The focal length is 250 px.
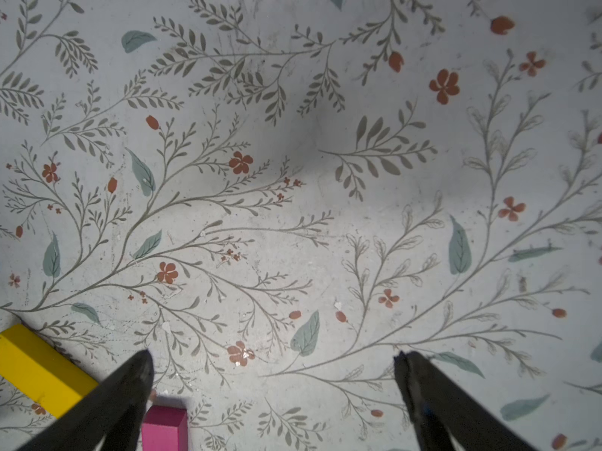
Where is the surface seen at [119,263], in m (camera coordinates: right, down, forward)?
(-0.131, 0.025, 0.172)

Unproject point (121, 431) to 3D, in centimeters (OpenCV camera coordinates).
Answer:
(-5.8, 6.2, 7.8)

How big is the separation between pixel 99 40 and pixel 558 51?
27.1 cm

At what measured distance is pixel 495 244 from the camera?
0.17 meters

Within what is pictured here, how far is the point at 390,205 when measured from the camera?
16.3cm

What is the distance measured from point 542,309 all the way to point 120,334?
286 millimetres

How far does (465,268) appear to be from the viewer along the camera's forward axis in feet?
0.55

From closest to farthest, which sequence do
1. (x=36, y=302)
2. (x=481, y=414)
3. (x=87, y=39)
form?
1. (x=481, y=414)
2. (x=87, y=39)
3. (x=36, y=302)

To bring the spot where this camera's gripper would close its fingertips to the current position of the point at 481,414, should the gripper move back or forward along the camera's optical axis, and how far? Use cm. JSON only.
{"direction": "back", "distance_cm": 2.7}

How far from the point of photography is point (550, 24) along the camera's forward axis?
0.15 meters

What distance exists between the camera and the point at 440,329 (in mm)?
175

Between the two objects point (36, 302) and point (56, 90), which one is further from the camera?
point (36, 302)

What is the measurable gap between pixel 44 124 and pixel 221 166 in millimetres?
127

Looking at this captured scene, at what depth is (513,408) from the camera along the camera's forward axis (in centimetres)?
18.2

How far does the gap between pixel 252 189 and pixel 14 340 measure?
0.662 feet

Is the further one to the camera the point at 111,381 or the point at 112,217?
the point at 112,217

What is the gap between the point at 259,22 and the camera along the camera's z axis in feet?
0.49

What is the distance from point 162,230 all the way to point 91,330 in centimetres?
9.6

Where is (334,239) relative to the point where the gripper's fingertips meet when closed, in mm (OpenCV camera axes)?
(28, -40, 72)

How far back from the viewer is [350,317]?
17.5 cm

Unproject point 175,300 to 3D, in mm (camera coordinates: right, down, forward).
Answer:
(-90, 50, 175)

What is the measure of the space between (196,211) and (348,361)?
14.2cm

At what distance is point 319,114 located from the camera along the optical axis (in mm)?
156

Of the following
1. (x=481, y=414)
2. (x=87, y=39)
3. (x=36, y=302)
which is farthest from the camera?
(x=36, y=302)

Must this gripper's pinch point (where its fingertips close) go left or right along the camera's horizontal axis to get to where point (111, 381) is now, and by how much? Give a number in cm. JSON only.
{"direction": "left", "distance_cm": 5.0}

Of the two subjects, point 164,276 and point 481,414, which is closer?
point 481,414

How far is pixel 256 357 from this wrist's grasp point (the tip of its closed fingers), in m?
0.10
